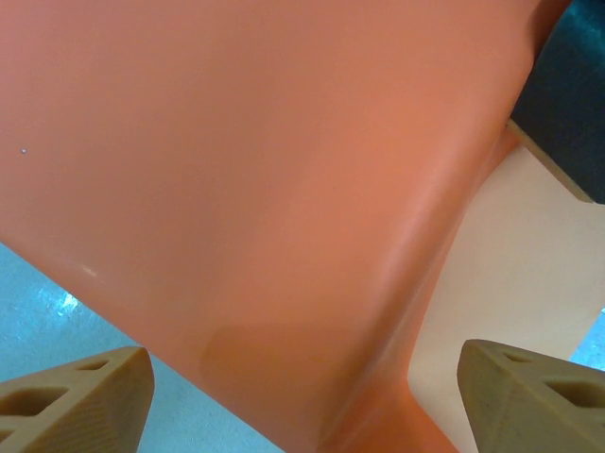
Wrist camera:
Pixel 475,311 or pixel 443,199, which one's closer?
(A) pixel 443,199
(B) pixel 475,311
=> A
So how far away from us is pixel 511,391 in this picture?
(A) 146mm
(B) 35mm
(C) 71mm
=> C
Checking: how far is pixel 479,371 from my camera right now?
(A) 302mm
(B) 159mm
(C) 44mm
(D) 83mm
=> D
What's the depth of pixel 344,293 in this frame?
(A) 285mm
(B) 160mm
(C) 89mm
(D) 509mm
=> C
